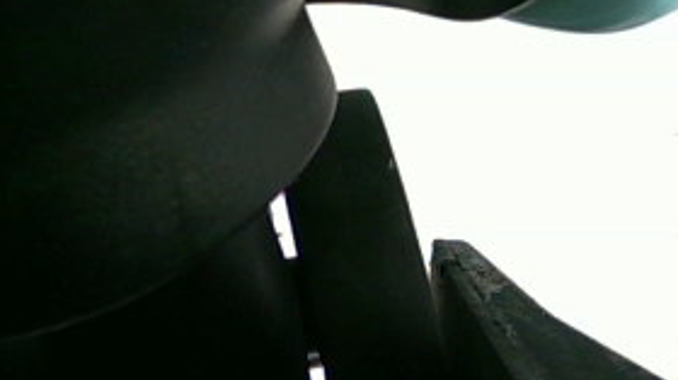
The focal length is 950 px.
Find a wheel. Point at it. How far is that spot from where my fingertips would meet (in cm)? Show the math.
Where the fingertips would meet: at (250, 259), depth ≈ 14.9 cm
Wheel: at (381, 291), depth ≈ 10.8 cm
Forward = object depth − fingertip depth = 10.8 − 14.9 = -4.1 cm
Right of the fingertips ≈ 1.6 cm
Down from the fingertips ≈ -0.1 cm
Total distance = √(forward² + right² + down²) = √((-4.1)² + 1.6² + (-0.1)²) = 4.4 cm
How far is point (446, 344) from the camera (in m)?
0.12
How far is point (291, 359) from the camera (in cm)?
10.5
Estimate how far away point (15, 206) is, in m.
0.08
